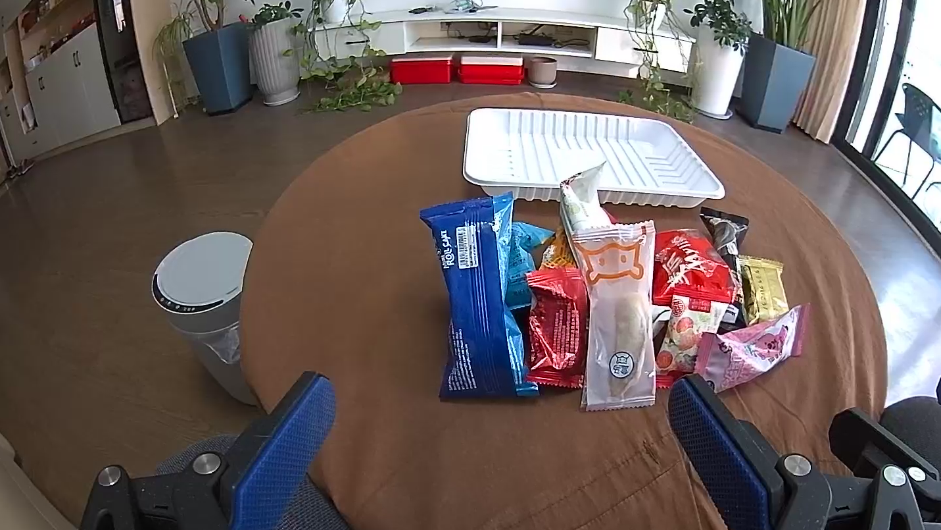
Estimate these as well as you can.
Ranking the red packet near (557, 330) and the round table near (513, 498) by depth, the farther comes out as the red packet.
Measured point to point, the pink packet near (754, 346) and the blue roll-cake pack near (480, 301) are 19.3 cm apart.
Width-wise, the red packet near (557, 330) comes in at 3.8 cm.
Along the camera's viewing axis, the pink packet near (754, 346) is 24.1 cm out.
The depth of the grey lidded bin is 51.5 cm.
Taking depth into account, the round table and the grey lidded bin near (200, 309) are 58.2 cm apart.
